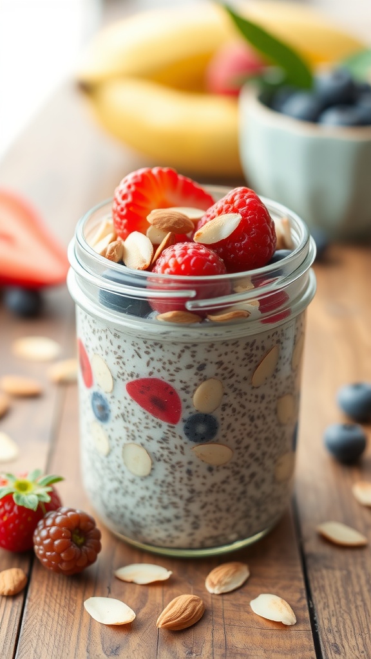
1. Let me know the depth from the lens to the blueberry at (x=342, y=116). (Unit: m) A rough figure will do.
Approximately 0.52 metres.
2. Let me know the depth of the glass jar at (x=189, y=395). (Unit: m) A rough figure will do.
Approximately 0.32 metres.
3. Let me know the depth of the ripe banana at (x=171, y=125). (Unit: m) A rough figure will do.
Approximately 0.59 metres.
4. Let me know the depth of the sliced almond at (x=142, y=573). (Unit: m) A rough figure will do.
Approximately 0.34 metres.
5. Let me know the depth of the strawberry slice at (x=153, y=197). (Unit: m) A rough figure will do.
Approximately 0.34 metres.
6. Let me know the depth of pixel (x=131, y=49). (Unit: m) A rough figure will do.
Approximately 0.64 metres.
